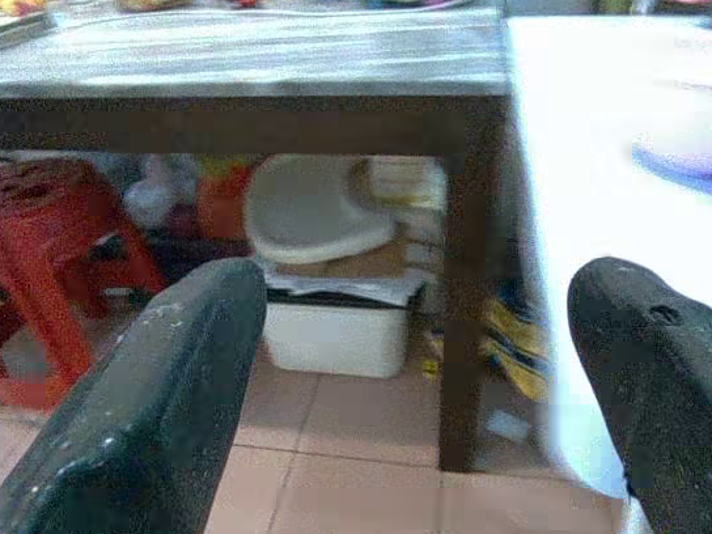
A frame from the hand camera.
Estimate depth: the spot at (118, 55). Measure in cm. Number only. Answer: 66.9
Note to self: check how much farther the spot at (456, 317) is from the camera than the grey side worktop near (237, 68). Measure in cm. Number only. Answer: 15.2
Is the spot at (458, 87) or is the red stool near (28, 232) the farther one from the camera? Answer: red stool near (28, 232)
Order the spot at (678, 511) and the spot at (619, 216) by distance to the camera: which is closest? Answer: spot at (678, 511)
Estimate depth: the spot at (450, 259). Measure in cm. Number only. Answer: 66.5
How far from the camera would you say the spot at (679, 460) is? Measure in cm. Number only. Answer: 6.6
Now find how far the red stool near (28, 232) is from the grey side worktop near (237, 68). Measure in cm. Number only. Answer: 52.7
